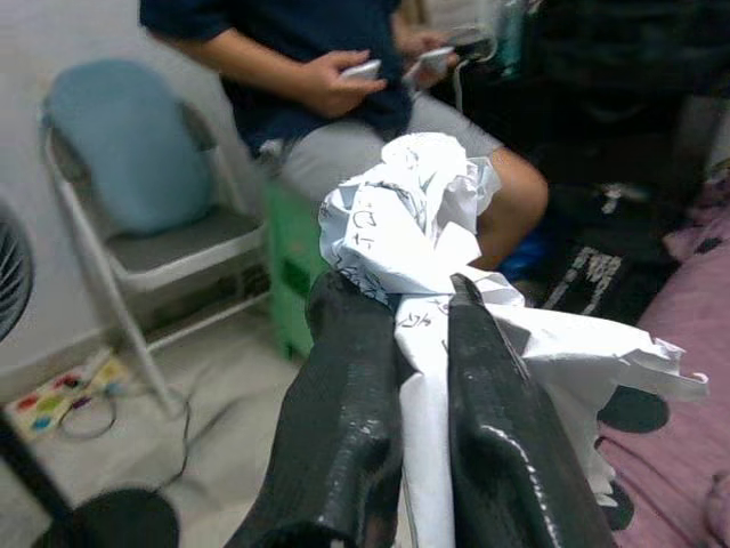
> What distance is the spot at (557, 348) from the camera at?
Approximately 0.083 m.
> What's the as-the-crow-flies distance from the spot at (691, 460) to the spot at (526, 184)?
Approximately 0.505 m.
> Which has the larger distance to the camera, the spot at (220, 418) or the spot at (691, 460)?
The spot at (220, 418).
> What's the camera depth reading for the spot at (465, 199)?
Approximately 0.104 m.
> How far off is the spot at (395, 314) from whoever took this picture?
Approximately 0.078 m.
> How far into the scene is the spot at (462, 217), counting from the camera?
Approximately 0.104 m.
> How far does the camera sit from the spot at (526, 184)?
Approximately 0.823 m.
